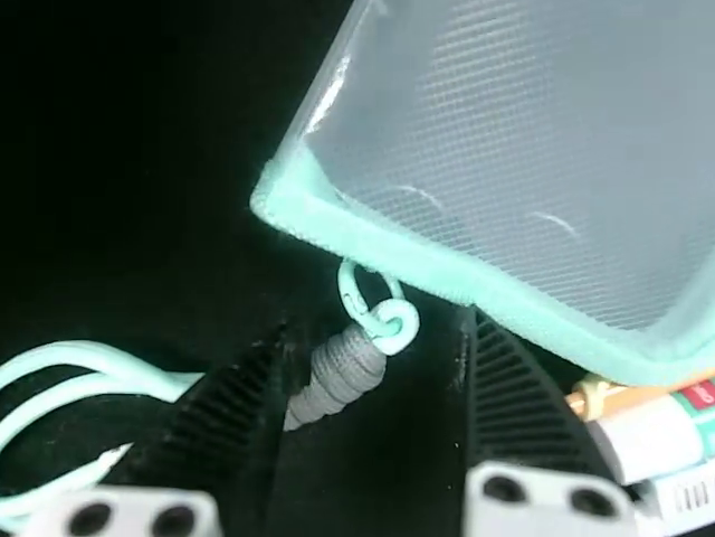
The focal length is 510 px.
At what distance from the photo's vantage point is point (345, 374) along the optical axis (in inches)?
4.99

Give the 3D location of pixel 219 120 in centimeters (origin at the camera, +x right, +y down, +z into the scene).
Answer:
(-3.1, -3.4, 12.0)

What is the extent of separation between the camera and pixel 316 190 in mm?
120

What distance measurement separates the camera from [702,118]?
12.6 centimetres

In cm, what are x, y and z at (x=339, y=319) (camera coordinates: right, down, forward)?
(-0.3, 1.5, 13.6)

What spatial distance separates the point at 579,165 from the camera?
0.128 m

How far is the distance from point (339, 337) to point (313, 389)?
0.048 ft

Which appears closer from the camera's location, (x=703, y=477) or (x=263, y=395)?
(x=263, y=395)

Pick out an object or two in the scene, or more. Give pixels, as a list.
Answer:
- small mint ring (380, 314)

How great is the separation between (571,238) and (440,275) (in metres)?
0.037

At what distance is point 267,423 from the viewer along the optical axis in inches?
3.90

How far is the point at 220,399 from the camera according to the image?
98mm

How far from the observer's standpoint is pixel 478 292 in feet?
0.418

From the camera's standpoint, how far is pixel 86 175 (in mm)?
123

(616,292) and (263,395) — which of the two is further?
(616,292)

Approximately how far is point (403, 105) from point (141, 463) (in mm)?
93

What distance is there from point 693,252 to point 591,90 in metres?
0.052
